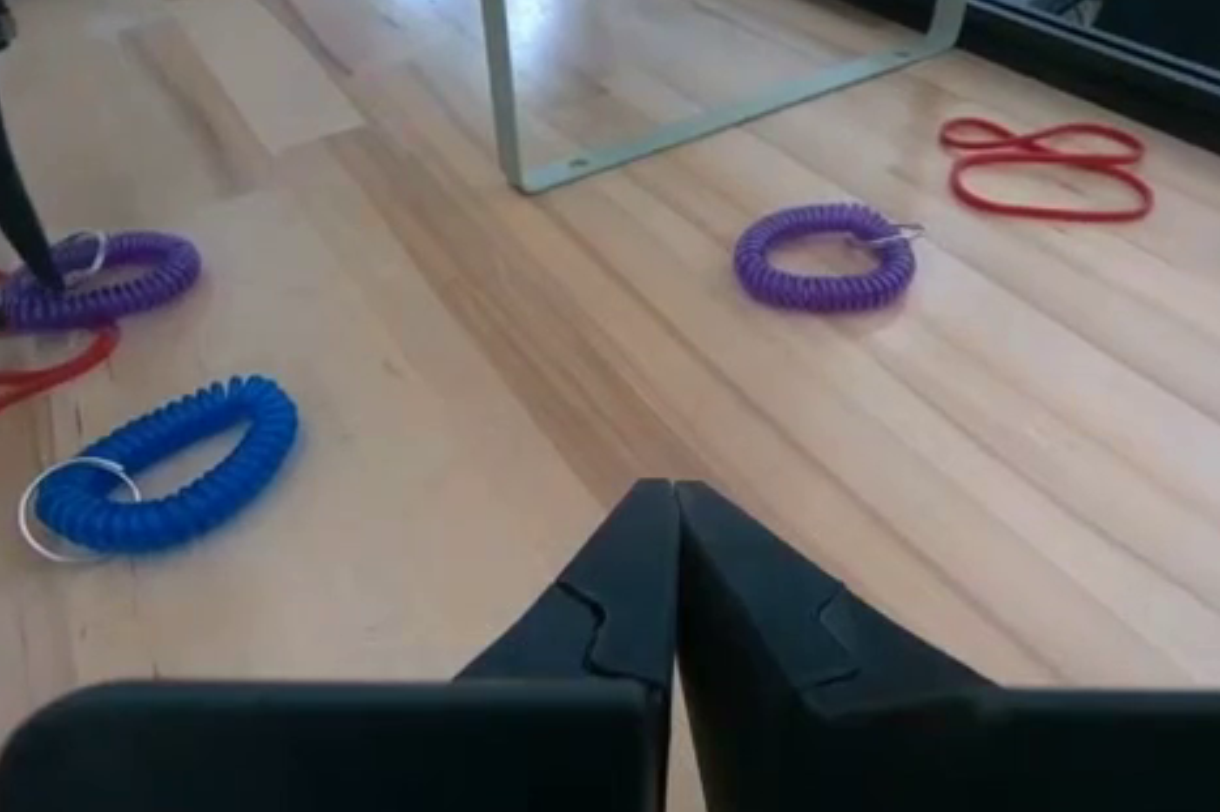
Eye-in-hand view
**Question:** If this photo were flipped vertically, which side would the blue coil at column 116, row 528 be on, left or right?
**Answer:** left

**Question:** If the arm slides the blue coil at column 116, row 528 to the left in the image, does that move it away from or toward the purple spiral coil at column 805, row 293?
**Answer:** away from

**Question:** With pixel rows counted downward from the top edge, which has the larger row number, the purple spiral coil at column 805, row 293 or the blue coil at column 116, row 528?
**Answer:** the blue coil

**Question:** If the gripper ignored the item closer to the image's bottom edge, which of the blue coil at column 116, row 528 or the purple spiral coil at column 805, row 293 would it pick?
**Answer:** the purple spiral coil

